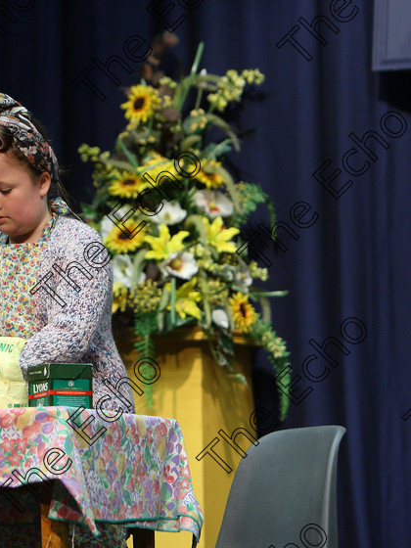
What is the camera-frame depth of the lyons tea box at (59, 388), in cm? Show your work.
Opposite edges: (27, 385), (92, 385)
Actual size parallel to the image plane: about 15.0 cm
Apparent size = 92 - 27 = 65 px
Focal length: about 5030 px
Distance from the camera = focal length * actual size / apparent size = 5030 * 15.0 / 65 = 1160.8 cm
